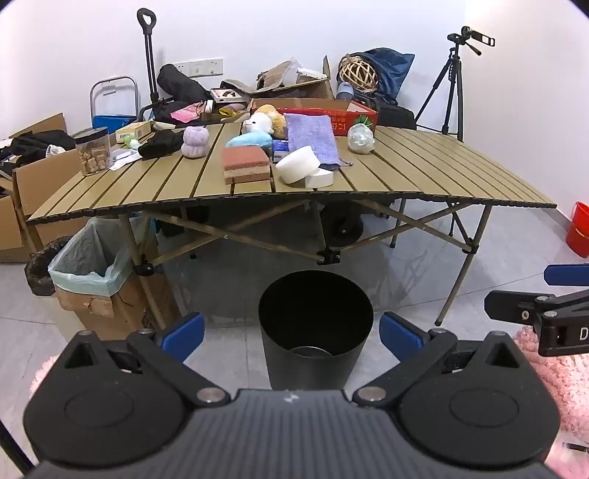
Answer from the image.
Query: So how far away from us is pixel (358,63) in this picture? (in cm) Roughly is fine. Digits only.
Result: 108
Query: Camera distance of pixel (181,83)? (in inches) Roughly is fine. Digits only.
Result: 41
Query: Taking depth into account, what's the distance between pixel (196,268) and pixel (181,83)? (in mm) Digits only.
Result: 860
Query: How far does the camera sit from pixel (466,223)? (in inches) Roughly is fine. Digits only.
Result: 52
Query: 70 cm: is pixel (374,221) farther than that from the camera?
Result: yep
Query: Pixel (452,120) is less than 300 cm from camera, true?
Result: yep
